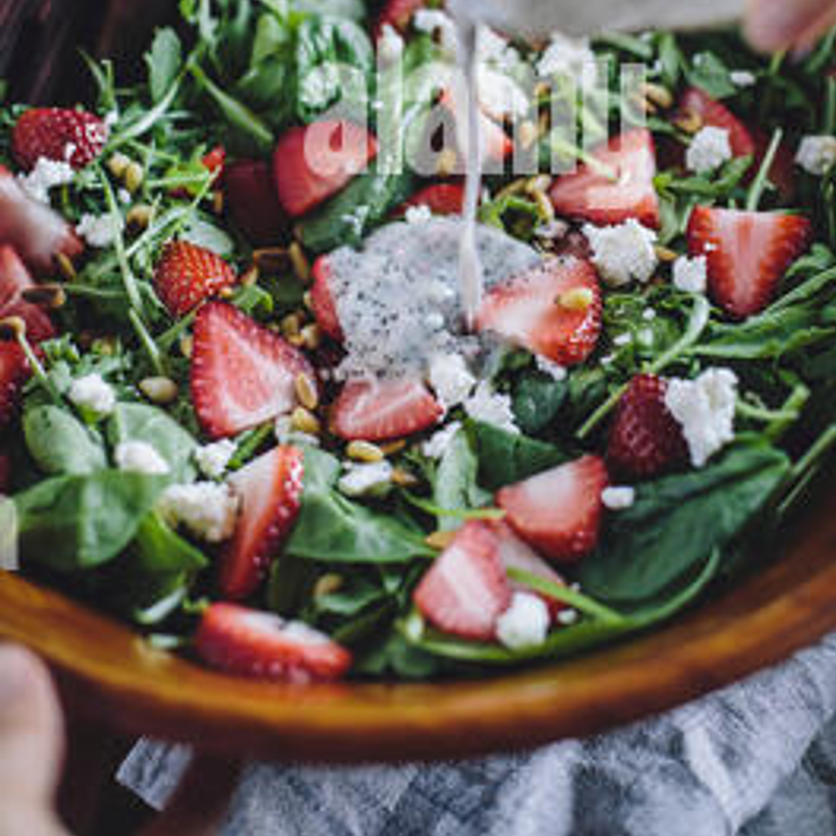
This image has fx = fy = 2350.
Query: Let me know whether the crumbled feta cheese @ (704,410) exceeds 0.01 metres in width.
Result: Yes.
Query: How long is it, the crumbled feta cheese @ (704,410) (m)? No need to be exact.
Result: 0.03 metres.
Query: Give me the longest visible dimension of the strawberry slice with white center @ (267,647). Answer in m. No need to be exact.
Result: 0.05 metres.
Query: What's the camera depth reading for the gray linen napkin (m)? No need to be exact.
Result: 0.75 metres.
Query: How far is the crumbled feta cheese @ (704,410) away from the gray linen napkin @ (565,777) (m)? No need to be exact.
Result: 0.13 metres.
